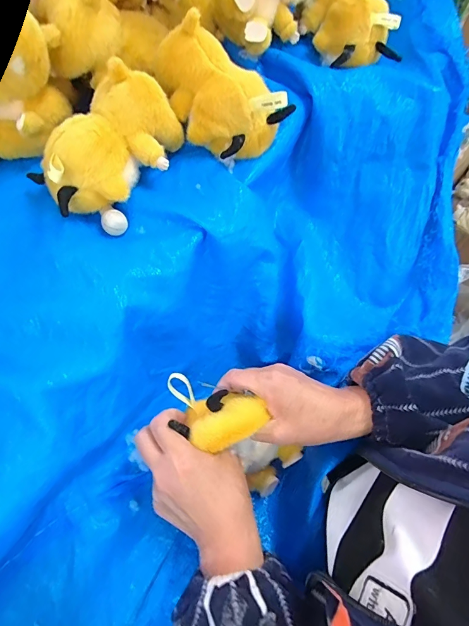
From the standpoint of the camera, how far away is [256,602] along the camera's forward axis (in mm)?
232

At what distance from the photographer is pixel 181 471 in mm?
271

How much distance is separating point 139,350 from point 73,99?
288 mm

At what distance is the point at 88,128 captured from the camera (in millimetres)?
328

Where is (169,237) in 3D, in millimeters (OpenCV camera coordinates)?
(-64, -74, 352)

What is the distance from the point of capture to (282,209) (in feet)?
1.629

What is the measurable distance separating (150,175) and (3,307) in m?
0.193

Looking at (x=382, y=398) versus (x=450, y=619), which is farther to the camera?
(x=382, y=398)

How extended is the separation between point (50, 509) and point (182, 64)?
46.2 centimetres

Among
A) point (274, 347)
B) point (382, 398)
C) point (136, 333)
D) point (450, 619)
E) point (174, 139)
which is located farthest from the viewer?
point (274, 347)

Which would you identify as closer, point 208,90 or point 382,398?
point 382,398

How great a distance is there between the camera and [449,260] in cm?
46.5

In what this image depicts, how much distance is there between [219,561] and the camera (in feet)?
0.859

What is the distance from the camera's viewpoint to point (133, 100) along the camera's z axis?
34.1 cm

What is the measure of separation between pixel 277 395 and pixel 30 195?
1.076ft

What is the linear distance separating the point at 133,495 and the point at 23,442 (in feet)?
0.469

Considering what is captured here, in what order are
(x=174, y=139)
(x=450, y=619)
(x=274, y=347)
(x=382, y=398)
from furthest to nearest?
(x=274, y=347), (x=174, y=139), (x=382, y=398), (x=450, y=619)

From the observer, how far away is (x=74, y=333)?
1.001 feet

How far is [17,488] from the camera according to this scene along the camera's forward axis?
26.7 cm

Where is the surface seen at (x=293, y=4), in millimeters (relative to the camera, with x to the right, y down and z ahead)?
(73, -378, 448)

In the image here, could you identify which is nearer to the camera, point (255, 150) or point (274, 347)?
point (255, 150)

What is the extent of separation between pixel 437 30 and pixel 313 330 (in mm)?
389

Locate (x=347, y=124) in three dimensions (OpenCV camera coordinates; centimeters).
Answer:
(13.7, -22.6, 43.3)
